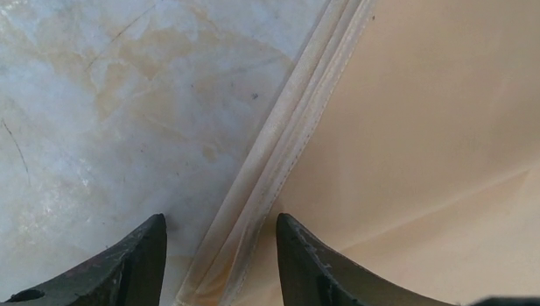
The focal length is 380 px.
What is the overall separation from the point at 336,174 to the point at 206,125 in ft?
0.197

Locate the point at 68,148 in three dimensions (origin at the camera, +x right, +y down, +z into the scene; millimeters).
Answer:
(-75, -2, 135)

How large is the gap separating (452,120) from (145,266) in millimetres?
149

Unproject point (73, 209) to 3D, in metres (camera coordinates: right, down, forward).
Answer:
(-0.075, 0.022, 0.137)

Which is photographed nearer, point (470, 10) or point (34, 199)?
point (34, 199)

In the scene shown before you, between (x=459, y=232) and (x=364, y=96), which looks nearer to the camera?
(x=364, y=96)

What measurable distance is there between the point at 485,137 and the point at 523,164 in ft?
0.089

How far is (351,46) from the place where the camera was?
164 millimetres

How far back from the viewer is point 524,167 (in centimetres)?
19.6

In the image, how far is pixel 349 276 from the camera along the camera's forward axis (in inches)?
3.47

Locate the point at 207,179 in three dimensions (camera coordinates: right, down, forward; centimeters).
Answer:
(-2.5, 1.1, 15.1)

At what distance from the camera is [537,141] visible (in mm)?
197

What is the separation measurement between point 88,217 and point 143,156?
0.032 meters

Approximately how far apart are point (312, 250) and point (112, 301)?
5.4 cm

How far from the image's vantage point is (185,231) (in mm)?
150

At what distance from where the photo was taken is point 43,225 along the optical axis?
134 millimetres

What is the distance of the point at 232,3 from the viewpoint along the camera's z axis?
0.485 ft

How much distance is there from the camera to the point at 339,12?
16.1cm

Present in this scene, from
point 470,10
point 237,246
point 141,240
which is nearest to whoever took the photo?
point 141,240

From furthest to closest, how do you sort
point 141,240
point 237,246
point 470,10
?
point 470,10 → point 237,246 → point 141,240

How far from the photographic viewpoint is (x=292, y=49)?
6.16 inches

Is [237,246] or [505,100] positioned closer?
[237,246]

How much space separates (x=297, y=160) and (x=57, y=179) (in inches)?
3.74
